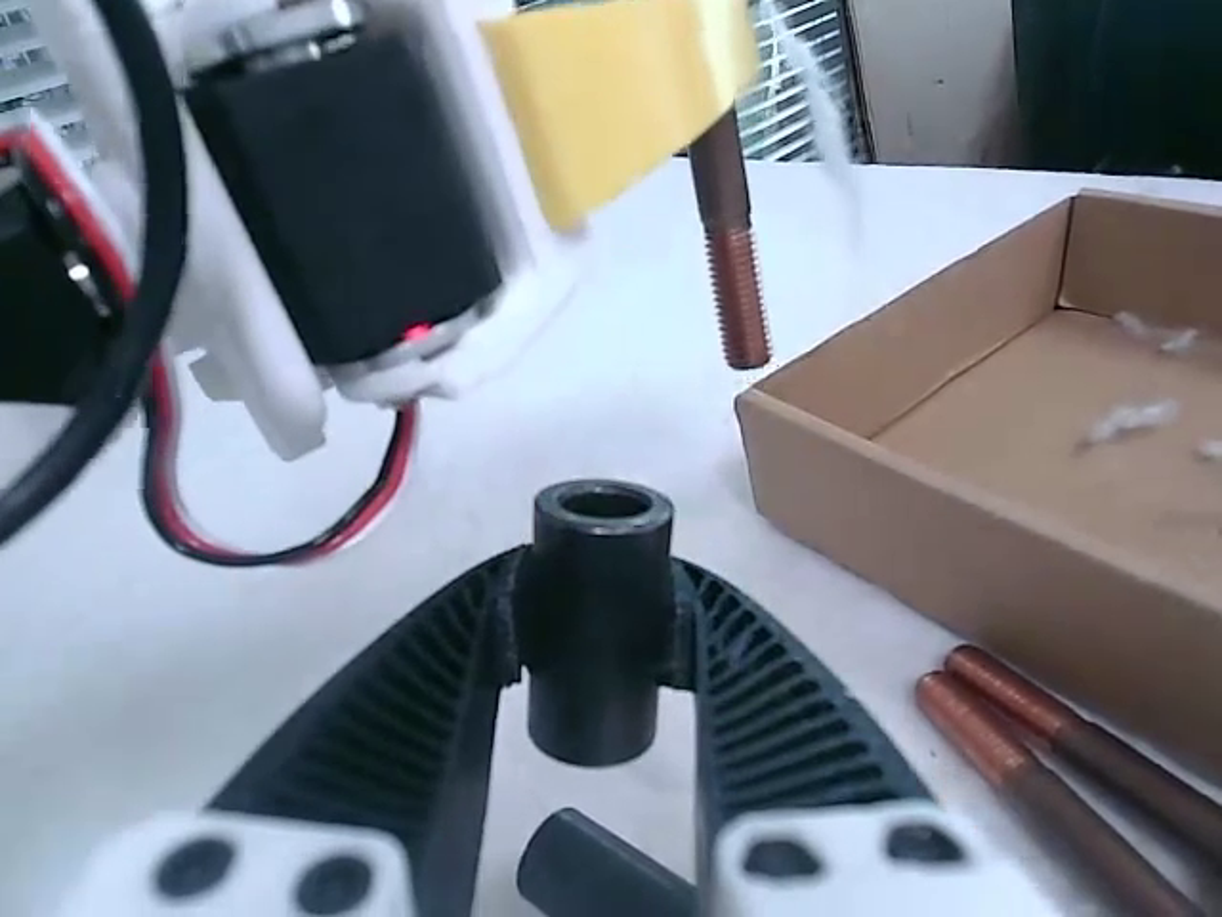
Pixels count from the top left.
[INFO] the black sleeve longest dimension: 4 cm
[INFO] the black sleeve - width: 2 cm
